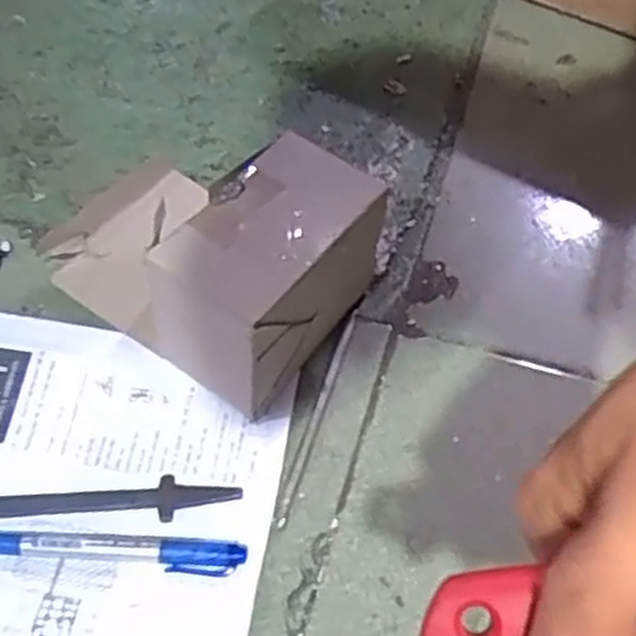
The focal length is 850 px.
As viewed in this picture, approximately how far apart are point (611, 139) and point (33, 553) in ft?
1.42

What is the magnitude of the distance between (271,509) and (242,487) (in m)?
0.02

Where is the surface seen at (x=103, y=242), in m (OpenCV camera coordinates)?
(-0.122, -0.043, 0.481)

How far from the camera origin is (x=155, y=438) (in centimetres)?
43.1

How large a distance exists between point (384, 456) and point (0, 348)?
0.21 m

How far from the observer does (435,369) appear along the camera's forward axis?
0.47 m

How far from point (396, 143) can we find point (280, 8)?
15.5 cm

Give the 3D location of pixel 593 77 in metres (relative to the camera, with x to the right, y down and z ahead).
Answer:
(0.191, -0.167, 0.590)

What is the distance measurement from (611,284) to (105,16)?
394mm

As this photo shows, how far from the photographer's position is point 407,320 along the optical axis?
0.48 metres

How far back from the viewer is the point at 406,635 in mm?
392

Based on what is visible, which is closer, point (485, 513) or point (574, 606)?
point (574, 606)

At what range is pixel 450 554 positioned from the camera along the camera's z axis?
0.41 meters

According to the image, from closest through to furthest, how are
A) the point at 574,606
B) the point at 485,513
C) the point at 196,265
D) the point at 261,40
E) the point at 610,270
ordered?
the point at 574,606 → the point at 196,265 → the point at 485,513 → the point at 610,270 → the point at 261,40

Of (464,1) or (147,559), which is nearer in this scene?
(147,559)

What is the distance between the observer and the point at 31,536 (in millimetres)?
397

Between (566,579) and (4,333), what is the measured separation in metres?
0.34

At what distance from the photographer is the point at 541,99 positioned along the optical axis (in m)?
0.58

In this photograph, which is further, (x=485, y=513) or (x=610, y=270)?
(x=610, y=270)

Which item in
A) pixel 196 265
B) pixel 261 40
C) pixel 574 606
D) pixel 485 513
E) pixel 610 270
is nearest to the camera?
pixel 574 606

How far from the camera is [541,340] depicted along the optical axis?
18.86 inches

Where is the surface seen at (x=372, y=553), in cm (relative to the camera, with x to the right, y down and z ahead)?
(2.6, 11.3, 41.2)

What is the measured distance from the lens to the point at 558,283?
499 millimetres
